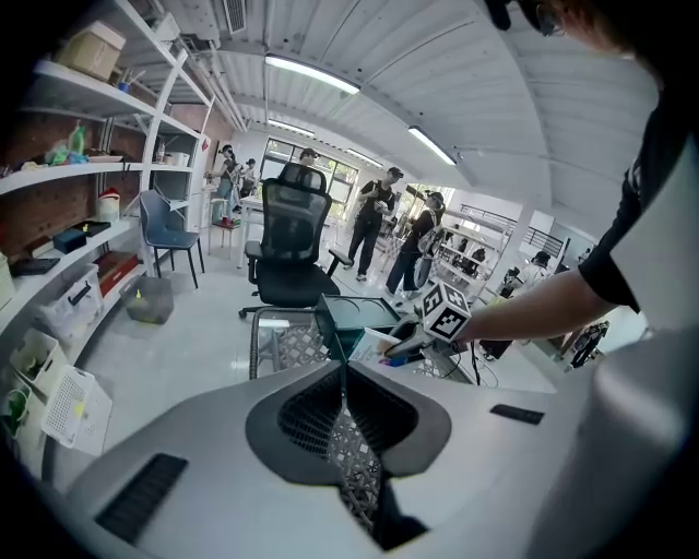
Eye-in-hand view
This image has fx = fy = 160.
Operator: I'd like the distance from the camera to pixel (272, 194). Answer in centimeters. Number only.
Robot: 95.8
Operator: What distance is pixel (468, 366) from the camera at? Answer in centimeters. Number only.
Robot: 144.9
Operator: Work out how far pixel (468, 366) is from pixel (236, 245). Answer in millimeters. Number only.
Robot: 3475
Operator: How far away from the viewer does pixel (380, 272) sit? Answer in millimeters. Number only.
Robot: 3230
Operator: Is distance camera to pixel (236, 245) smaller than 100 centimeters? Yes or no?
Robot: no
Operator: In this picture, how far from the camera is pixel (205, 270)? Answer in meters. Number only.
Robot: 1.504
